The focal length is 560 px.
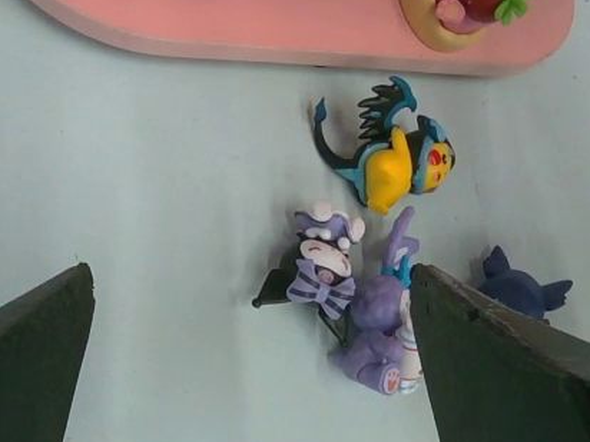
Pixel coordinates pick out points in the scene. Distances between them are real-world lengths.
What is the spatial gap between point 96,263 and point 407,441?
7.15 inches

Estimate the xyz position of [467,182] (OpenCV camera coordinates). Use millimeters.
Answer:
(108, -24, 359)

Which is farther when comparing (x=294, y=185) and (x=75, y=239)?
(x=294, y=185)

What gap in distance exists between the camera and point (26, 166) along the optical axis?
241 mm

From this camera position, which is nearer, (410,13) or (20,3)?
(20,3)

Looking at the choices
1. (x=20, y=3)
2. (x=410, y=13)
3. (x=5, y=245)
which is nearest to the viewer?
(x=5, y=245)

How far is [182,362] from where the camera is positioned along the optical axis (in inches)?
9.93

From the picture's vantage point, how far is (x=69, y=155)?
0.25 m

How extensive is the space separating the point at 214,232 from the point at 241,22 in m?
0.11

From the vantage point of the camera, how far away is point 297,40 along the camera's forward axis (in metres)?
0.29

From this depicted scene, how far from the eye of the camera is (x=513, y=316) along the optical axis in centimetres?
10.9

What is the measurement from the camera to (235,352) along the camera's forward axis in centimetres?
26.4

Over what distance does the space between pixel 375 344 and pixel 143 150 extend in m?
0.14

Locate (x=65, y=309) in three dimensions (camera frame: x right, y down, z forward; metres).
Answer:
(-0.053, 0.021, 0.126)

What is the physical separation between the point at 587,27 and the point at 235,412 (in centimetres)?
41.1

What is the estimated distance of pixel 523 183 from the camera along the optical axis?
15.00 inches

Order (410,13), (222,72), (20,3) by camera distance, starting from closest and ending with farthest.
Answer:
(20,3), (222,72), (410,13)

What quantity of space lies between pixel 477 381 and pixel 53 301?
89 mm

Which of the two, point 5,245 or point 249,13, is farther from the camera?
point 249,13

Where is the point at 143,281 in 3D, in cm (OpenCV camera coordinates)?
(-7.0, 2.8, 25.3)

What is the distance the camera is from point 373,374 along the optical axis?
260mm

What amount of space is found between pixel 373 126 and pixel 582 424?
9.34 inches

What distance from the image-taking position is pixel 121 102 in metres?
0.27
